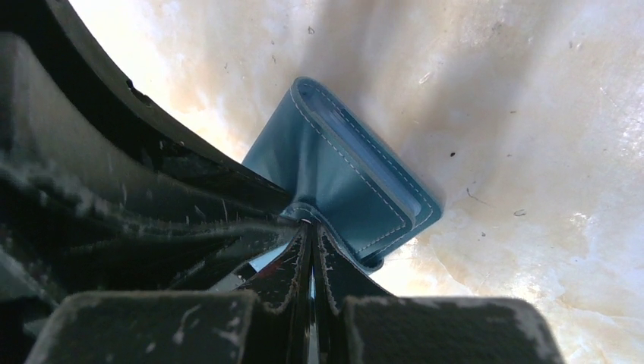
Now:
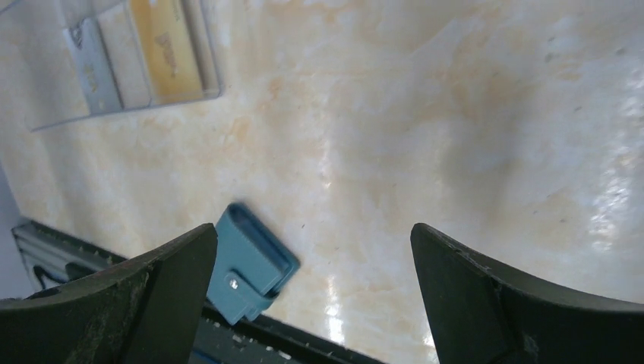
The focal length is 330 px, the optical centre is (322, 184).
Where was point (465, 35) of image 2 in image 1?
out of view
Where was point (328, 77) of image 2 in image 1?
out of view
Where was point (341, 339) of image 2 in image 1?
hidden
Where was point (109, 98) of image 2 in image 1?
out of view
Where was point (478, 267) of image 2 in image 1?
on the gripper
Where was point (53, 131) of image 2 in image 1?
out of view
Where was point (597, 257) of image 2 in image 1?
out of view
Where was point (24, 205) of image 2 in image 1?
out of view
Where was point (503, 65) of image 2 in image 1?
out of view
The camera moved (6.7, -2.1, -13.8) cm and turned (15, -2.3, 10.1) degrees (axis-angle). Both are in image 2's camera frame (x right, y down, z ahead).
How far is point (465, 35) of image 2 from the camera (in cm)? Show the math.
In image 1: out of view, so can't triangulate
Depth by eye: about 16.4 cm
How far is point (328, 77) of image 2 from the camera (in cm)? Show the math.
In image 1: out of view, so can't triangulate
Depth by eye: about 20.8 cm
